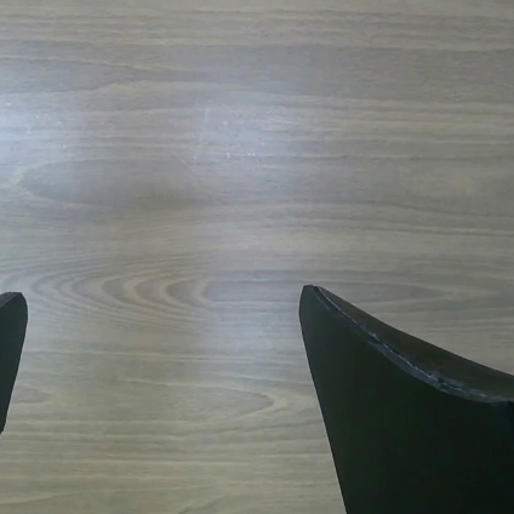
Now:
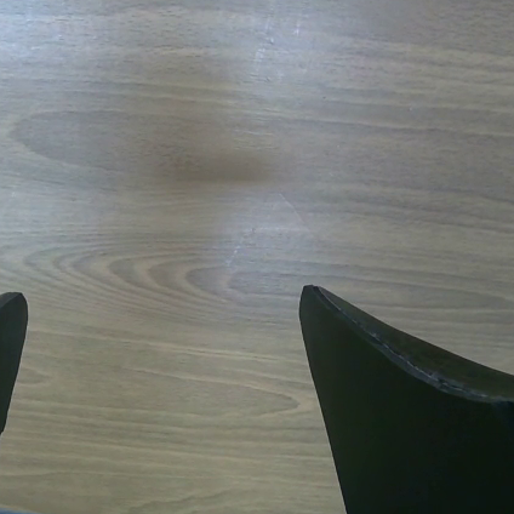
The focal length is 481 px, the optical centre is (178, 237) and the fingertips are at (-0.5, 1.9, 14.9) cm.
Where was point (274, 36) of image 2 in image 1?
[217, 96]
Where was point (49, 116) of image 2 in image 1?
[50, 167]
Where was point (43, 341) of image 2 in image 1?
[45, 360]
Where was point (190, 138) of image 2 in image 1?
[161, 176]
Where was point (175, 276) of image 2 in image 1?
[157, 291]
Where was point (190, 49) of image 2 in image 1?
[157, 109]
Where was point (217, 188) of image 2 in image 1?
[186, 213]
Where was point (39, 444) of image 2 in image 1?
[43, 465]
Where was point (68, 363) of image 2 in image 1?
[68, 379]
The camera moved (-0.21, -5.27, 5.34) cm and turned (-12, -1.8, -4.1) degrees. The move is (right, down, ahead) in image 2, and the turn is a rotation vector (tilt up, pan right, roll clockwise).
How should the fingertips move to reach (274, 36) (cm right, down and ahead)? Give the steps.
Same point in image 1: (217, 96)
Lens distortion: small
Without the rotation = (217, 96) rotated by (12, 1.8, 4.1) degrees = (251, -19)
Disparity in y = -19 − 36 = -55 px
Pixels from centre = -19 − 237 = -256 px
Depth = (focal length × move down − pixels from centre × move ahead) ÷ disparity = (481 × (-5.27) − (-256) × 5.34) ÷ (-55) = (-2534.87 − (-1367.04)) ÷ (-55) = -1167.83 ÷ (-55) = 21.2 cm
Right of the camera = (x − centre x) × depth ÷ focal length = (274 − 178) × 21.2 ÷ 481 = 4.2 cm
Down from the camera = (y − centre y) × depth ÷ focal length = (36 − 237) × 21.2 ÷ 481 = -8.9 cm
From the fingertips = (right, down, depth) − fingertips = (4.2, -8.9, 21.2) − (-0.5, 1.9, 14.9) = (4.7, -10.8, 6.3) cm
Is that point where the fingertips would close? no
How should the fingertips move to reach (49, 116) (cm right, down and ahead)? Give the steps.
Same point in image 1: (50, 167)
Lens distortion: small
Without the rotation = (50, 167) rotated by (12, 1.8, 4.1) degrees = (69, 51)
Disparity in y = 51 − 116 = -65 px
Pixels from centre = 51 − 237 = -186 px
Depth = (focal length × move down − pixels from centre × move ahead) ÷ disparity = (481 × (-5.27) − (-186) × 5.34) ÷ (-65) = (-2534.87 − (-993.24)) ÷ (-65) = -1541.63 ÷ (-65) = 23.7 cm
Right of the camera = (x − centre x) × depth ÷ focal length = (49 − 178) × 23.7 ÷ 481 = -6.4 cm
Down from the camera = (y − centre y) × depth ÷ focal length = (116 − 237) × 23.7 ÷ 481 = -6.0 cm
From the fingertips = (right, down, depth) − fingertips = (-6.4, -6.0, 23.7) − (-0.5, 1.9, 14.9) = (-5.9, -7.9, 8.8) cm
Is that point where the fingertips would close? no
